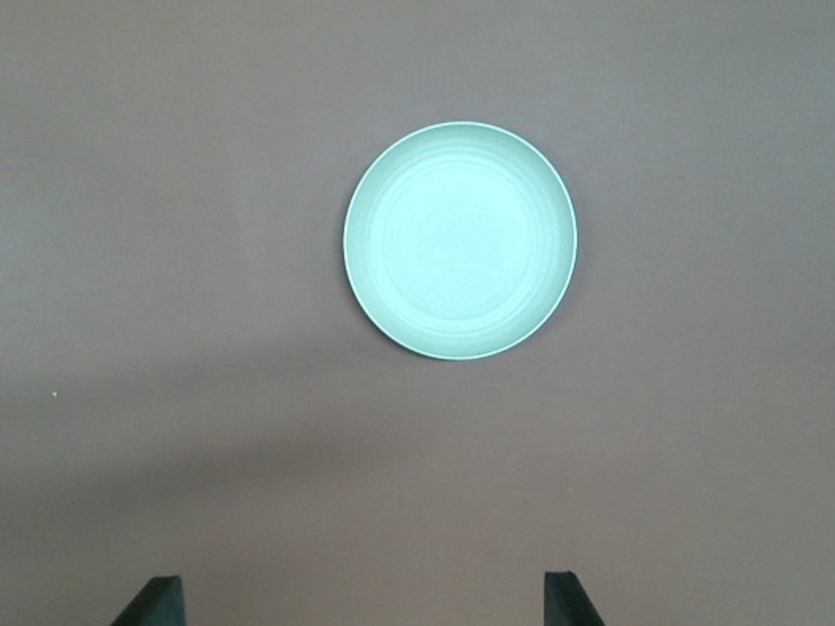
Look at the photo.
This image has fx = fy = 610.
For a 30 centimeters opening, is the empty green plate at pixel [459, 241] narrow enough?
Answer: Yes.
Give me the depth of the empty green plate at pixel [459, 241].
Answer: About 596 millimeters.
